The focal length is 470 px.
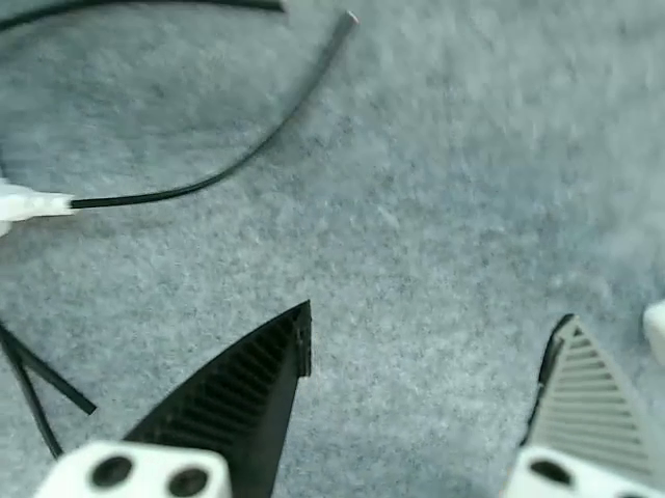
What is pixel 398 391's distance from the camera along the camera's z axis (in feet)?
0.723

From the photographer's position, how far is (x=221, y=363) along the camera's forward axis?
0.336ft

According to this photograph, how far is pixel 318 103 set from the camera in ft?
0.561

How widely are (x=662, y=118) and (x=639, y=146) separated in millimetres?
12

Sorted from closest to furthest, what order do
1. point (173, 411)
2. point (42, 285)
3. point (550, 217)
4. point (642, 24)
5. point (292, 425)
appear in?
point (173, 411), point (642, 24), point (550, 217), point (42, 285), point (292, 425)

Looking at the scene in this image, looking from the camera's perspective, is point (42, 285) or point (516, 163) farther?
point (42, 285)

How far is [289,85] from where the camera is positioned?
169mm

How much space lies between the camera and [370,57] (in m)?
0.164

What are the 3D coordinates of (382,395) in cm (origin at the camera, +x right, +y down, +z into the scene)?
(2.4, 6.9, 22.1)

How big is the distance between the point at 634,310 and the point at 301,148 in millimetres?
154

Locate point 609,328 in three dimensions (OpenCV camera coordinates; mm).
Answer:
(119, 34, 202)

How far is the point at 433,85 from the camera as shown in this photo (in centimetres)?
16.7

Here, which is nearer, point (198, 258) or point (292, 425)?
point (198, 258)

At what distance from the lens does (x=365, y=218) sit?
0.615 feet

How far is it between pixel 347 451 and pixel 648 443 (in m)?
0.176

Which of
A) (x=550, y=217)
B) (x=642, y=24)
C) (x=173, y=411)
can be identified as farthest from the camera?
(x=550, y=217)

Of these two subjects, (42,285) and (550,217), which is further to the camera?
(42,285)

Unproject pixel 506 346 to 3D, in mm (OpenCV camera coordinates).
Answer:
(77, 43, 208)

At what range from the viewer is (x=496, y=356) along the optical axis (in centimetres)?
21.1

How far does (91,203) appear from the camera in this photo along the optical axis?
173mm

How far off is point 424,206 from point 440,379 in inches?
3.32

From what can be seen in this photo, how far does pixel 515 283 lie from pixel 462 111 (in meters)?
0.075

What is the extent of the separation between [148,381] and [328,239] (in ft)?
0.377
